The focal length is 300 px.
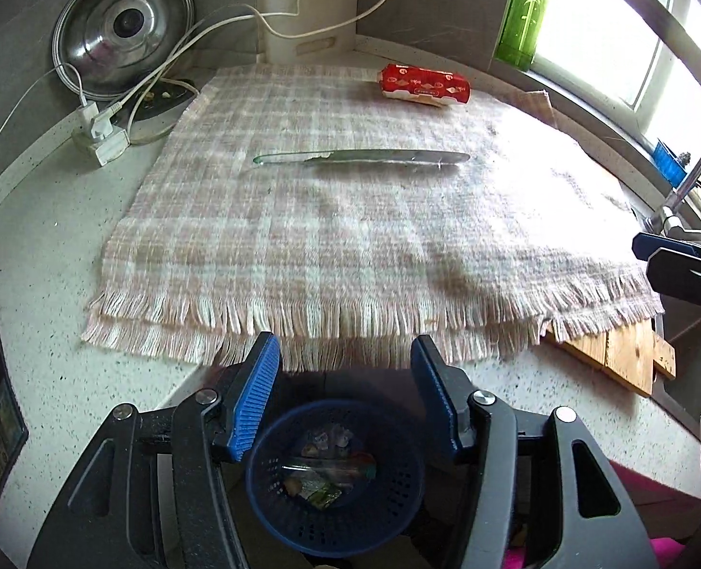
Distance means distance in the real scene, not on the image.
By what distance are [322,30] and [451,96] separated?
0.24 metres

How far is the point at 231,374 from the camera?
3.61 inches

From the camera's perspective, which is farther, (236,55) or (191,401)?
(236,55)

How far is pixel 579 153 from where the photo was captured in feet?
1.21

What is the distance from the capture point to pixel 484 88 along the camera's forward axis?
1.557ft

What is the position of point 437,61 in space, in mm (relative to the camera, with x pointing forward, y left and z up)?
(484, -194, 479)

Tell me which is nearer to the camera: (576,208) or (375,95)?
(576,208)

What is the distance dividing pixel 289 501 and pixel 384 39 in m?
1.01

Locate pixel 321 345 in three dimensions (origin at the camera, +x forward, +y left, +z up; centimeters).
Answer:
(20.3, 2.0, -4.2)

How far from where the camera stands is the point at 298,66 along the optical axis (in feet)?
1.35

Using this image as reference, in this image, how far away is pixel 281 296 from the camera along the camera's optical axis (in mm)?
204

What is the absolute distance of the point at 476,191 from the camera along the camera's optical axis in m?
0.27

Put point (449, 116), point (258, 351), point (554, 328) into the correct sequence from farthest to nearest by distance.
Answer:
point (449, 116) > point (554, 328) > point (258, 351)

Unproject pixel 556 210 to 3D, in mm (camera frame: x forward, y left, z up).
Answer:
(261, -229, 77)

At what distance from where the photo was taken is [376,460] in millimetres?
537

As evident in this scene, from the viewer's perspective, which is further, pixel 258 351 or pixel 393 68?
pixel 393 68

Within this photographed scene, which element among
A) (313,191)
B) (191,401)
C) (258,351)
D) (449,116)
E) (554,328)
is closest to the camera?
(191,401)

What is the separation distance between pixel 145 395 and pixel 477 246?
273mm

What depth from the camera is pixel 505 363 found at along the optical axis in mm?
195

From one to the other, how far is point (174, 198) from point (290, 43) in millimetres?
403

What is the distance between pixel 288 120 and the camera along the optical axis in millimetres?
318

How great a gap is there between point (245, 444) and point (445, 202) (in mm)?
251

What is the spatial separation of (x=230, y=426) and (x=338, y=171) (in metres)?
0.25
